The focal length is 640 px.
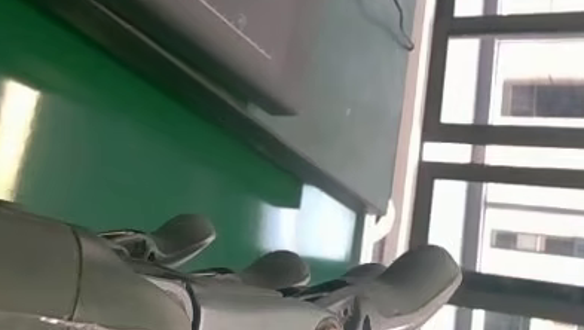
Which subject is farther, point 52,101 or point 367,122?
point 367,122

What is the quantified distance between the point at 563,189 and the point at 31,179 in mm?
2588

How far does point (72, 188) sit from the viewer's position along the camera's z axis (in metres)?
0.363

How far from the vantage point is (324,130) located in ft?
1.693

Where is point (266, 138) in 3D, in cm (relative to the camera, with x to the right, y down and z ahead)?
(-1.8, -1.9, 46.4)

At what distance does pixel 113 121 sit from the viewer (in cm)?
38.4

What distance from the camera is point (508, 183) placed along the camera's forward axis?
2676 millimetres

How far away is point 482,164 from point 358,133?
2267 mm

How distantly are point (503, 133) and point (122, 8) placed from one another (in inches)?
103.18

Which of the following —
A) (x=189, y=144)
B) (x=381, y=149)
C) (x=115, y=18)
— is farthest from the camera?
(x=381, y=149)

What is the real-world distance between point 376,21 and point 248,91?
0.775ft

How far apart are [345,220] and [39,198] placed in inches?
14.73

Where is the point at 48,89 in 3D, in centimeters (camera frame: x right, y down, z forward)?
(-13.2, -4.1, 34.1)

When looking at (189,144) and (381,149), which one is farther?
(381,149)

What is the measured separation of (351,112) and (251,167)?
0.105m

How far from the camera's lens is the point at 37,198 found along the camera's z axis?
0.344 m

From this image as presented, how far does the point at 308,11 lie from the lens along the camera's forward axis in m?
0.423

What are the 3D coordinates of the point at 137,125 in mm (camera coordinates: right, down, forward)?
(-98, -25, 402)

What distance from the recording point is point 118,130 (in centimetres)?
38.8

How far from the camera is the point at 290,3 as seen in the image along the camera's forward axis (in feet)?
1.316

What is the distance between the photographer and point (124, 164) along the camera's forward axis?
1.299ft

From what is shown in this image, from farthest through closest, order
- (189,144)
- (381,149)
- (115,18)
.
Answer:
(381,149)
(189,144)
(115,18)

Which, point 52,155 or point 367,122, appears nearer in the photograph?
point 52,155
